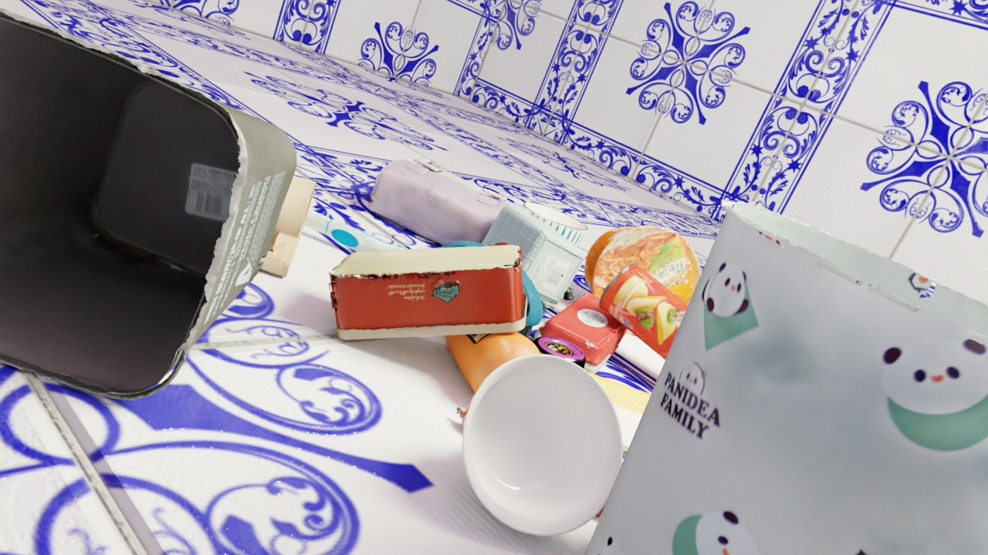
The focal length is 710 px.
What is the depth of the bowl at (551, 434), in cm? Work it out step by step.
Edges: (541, 354), (541, 536)
True span across the line of sight: about 12.8 cm
Apparent span = 536 - 354 = 182 px
Distance = focal length * true span / apparent span = 710 * 12.8 / 182 = 49.9 cm
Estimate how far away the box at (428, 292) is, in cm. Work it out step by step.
Edges: (330, 297), (523, 288)
True span across the line of sight: about 17.4 cm
Apparent span = sqrt((523 - 330)^2 + (297 - 288)^2) = 193 px
Distance = focal length * true span / apparent span = 710 * 17.4 / 193 = 64.0 cm
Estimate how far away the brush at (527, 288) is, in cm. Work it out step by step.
Edges: (446, 243), (530, 333)
True span across the line of sight: about 13.8 cm
Apparent span = sqrt((530 - 446)^2 + (333 - 243)^2) = 123 px
Distance = focal length * true span / apparent span = 710 * 13.8 / 123 = 79.7 cm
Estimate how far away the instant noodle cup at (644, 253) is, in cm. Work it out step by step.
Edges: (585, 263), (700, 271)
True span across the line of sight: about 16.3 cm
Apparent span = sqrt((700 - 585)^2 + (271 - 263)^2) = 115 px
Distance = focal length * true span / apparent span = 710 * 16.3 / 115 = 100.6 cm
